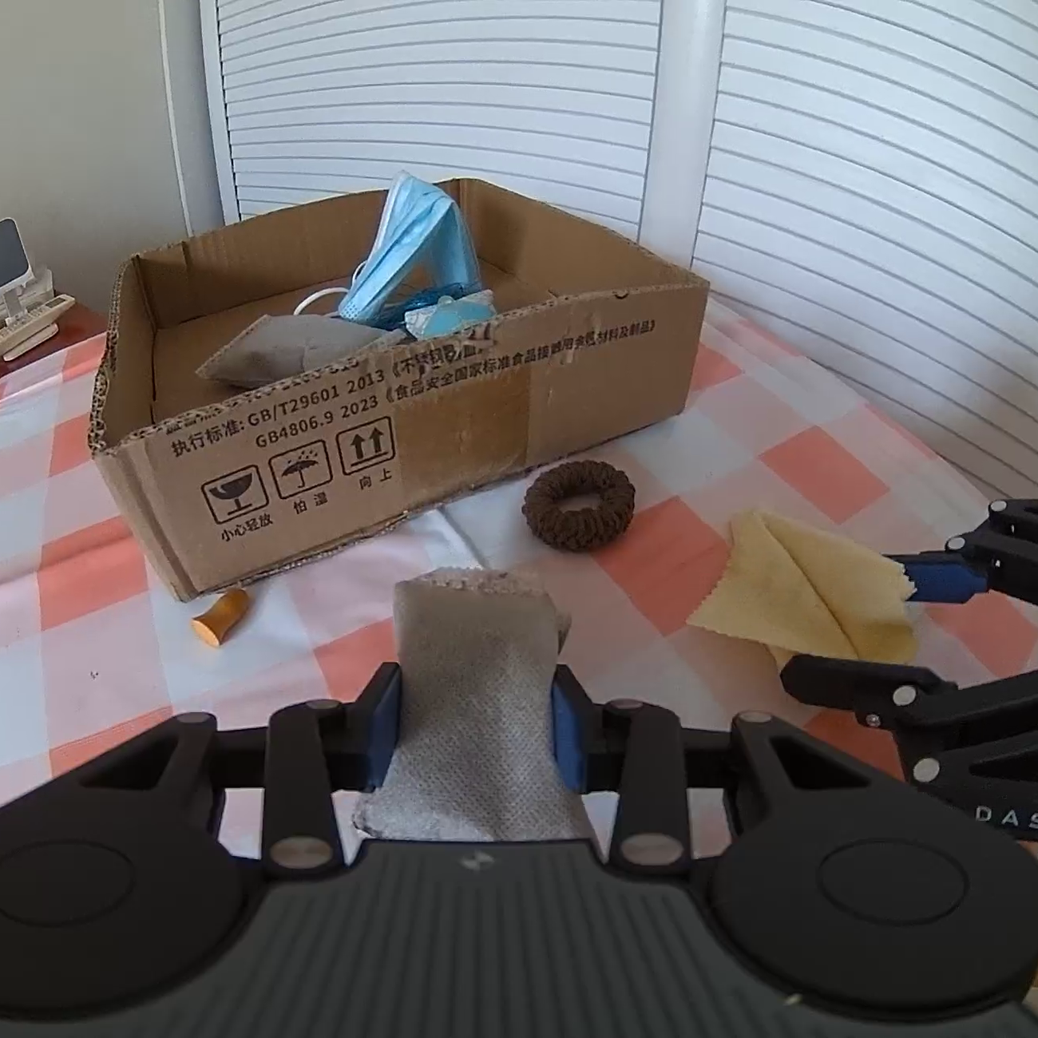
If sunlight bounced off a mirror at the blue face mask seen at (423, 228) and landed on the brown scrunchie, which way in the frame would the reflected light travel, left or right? Right
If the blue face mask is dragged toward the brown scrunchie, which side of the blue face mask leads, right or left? Right
